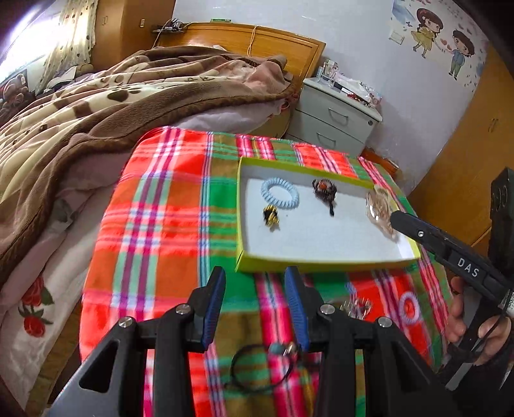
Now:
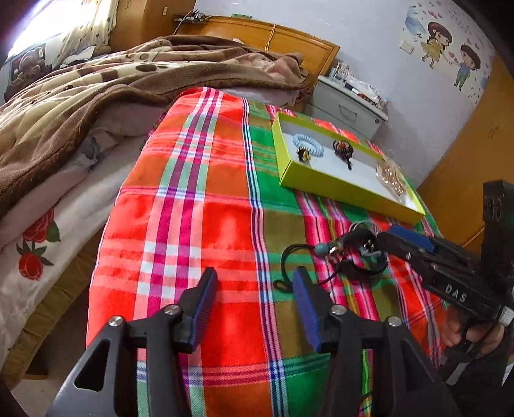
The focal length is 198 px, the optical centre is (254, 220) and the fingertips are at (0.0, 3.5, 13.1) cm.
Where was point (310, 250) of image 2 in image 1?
[265, 348]
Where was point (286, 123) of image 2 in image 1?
[253, 168]
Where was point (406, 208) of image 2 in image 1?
[396, 261]
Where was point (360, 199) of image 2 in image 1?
[337, 267]
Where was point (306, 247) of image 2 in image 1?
[261, 346]
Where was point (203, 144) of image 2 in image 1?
[153, 223]
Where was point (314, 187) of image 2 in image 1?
[276, 269]
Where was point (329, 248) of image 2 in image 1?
[284, 347]
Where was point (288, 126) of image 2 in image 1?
[257, 170]
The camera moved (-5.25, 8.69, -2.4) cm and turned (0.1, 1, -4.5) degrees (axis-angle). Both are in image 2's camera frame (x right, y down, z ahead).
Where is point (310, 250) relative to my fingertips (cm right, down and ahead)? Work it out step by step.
Same point in image 1: (265, 348)
Lens distortion: too large to triangulate
Depth ≈ 17.3 cm
Right of the camera ≈ 5.1 cm
Down from the camera ≈ 2.7 cm
Offset = (right, down, depth) − fingertips = (5.1, 2.7, 17.3) − (0.0, 3.5, 13.1) = (5.1, -0.8, 4.2) cm
Would closing now pinch that exact spot? no
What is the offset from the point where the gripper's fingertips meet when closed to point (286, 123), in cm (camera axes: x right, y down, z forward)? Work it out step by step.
Same point in image 1: (253, 168)
Lens distortion: too large to triangulate
Depth ≈ 29.5 cm
Right of the camera ≈ 5.2 cm
Down from the camera ≈ -15.9 cm
Offset = (right, down, depth) − fingertips = (5.2, -15.9, 29.5) − (0.0, 3.5, 13.1) = (5.2, -19.4, 16.4) cm
Would closing now pinch that exact spot? no
